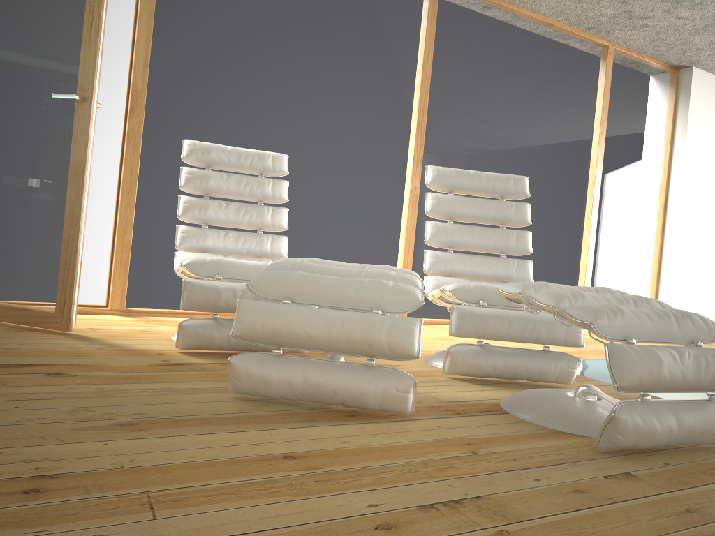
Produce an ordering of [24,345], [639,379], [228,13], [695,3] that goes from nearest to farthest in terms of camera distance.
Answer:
[639,379] → [24,345] → [228,13] → [695,3]

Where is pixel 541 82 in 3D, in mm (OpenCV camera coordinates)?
(1457, -1321, 4901)

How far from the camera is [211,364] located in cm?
233

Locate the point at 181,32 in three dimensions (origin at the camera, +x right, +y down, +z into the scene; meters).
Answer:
(-0.99, -1.22, 3.48)

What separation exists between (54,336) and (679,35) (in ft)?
16.4

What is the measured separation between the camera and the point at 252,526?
1.05 m

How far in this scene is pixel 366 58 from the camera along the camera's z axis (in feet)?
13.4

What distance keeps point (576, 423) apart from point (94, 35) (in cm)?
241

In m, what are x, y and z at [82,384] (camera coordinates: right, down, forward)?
(-0.83, 0.41, 1.86)

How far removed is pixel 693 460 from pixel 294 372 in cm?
114

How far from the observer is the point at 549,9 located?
4.71m

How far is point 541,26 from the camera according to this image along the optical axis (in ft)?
16.0

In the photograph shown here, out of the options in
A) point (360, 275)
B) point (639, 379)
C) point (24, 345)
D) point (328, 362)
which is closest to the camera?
point (639, 379)

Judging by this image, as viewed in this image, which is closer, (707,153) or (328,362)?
(328,362)

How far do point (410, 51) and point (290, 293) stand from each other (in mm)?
2818

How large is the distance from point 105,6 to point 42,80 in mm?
425

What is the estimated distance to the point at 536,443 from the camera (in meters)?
1.71

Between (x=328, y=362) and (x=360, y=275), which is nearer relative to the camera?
(x=328, y=362)

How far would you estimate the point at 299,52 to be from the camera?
3841 mm

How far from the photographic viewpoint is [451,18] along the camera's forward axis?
4.42 meters

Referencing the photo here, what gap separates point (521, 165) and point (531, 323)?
2609 millimetres

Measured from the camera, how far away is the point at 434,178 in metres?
3.23

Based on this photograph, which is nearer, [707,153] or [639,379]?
[639,379]
